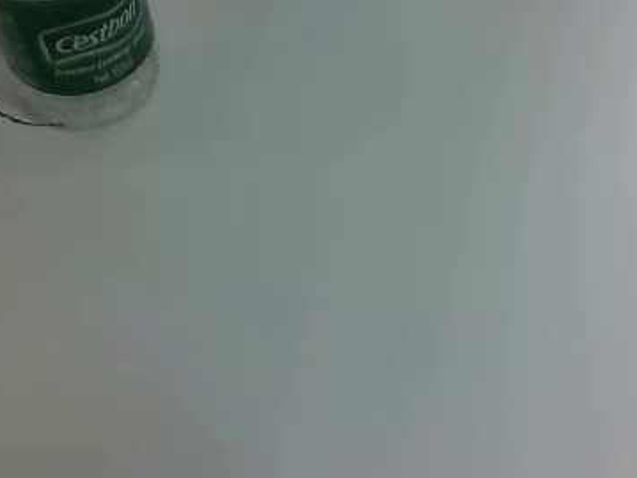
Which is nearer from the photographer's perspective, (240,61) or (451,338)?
(451,338)

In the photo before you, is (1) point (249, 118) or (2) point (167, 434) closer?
(2) point (167, 434)

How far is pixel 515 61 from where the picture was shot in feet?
1.499

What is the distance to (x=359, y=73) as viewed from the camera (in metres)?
0.454

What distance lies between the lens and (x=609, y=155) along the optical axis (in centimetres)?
42.8

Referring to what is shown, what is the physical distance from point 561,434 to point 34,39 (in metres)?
0.232

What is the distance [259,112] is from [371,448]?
0.153 meters

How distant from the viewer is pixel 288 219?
0.413 metres

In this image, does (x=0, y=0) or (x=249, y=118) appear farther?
(x=249, y=118)

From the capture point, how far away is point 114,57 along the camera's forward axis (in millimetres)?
408

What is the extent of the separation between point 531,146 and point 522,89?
3.1 centimetres

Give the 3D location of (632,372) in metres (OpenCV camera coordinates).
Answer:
(0.109, 0.046, 0.376)

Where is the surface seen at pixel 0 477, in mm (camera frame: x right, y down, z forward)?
(-104, 77, 358)

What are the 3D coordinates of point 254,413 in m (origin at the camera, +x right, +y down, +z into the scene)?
(-0.022, 0.059, 0.369)

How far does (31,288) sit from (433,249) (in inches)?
5.91

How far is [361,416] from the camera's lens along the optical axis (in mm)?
367

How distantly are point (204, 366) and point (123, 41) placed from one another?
12.8 cm

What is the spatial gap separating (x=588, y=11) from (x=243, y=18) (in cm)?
15.4

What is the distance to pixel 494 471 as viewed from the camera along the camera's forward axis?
35.6 cm

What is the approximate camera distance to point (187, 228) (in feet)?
1.348

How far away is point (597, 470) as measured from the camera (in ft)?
1.169
